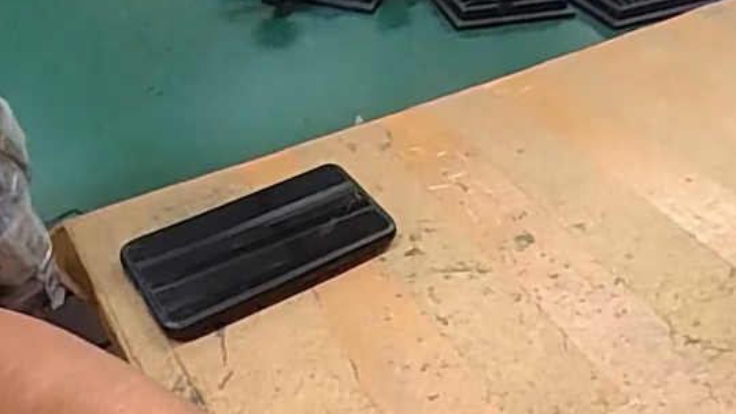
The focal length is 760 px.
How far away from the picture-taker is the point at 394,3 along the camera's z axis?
817 millimetres

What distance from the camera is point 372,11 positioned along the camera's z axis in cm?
80.2

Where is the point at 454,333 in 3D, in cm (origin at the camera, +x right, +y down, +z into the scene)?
(4.8, 7.1, 43.7)

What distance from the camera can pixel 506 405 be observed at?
0.40 metres

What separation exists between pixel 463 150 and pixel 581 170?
0.08 meters

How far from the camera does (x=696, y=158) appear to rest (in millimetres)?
569

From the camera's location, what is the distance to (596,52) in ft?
2.29

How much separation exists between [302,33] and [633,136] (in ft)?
1.10

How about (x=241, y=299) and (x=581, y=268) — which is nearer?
(x=241, y=299)

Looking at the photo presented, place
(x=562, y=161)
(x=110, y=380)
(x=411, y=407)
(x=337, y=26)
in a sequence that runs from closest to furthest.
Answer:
(x=110, y=380) < (x=411, y=407) < (x=562, y=161) < (x=337, y=26)

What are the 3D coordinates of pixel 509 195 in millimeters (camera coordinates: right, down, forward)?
(96, -8, 528)

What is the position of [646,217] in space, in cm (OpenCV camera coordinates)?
(18.4, 0.6, 52.2)

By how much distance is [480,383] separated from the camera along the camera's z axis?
0.41m

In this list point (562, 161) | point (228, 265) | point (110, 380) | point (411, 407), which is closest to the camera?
point (110, 380)

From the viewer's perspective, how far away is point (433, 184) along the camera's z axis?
529mm

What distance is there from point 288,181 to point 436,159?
11.2 cm

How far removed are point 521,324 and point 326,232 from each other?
128mm

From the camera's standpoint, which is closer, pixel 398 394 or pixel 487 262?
pixel 398 394

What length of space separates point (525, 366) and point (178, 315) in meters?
0.19

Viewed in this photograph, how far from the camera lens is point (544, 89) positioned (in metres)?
0.63

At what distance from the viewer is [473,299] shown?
457 millimetres

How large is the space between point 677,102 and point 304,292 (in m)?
0.36

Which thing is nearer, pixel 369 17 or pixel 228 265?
pixel 228 265
